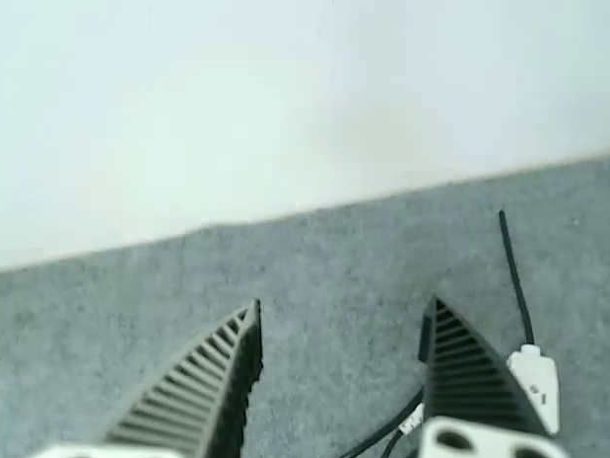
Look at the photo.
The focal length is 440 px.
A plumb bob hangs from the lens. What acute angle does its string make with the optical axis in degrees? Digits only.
36
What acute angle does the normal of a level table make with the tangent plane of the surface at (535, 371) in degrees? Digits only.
87
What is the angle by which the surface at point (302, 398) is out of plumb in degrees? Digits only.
90
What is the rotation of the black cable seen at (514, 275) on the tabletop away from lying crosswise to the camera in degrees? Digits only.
86
